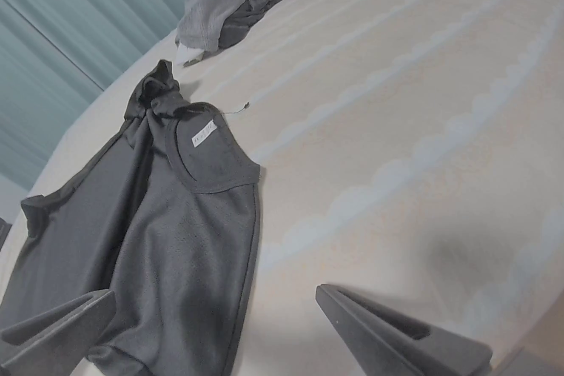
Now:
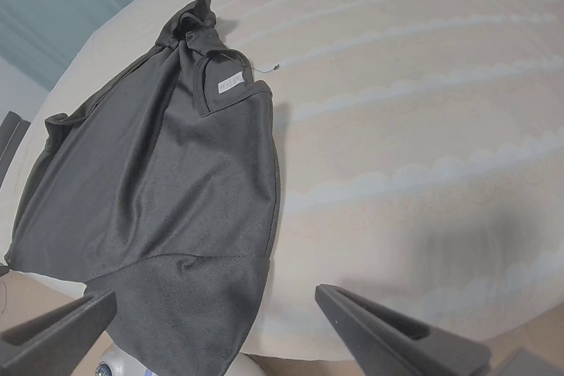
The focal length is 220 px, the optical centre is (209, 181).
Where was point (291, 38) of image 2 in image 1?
[252, 78]
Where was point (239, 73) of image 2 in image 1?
[210, 122]
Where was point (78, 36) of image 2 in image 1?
[53, 134]
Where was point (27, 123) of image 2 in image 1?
[10, 225]
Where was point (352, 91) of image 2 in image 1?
[330, 99]
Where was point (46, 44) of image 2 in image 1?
[23, 145]
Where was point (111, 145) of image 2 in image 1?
[91, 227]
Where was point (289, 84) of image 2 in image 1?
[264, 115]
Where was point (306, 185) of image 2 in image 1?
[322, 204]
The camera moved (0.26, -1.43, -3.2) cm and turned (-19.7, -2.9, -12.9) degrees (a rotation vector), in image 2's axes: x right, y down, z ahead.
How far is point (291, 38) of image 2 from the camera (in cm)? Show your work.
Match in image 1: (252, 78)
Lens distortion: too large to triangulate
Estimated depth ≈ 21.7 cm
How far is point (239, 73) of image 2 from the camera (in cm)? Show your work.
Match in image 1: (210, 122)
Lens distortion: too large to triangulate
Estimated depth ≈ 22.9 cm
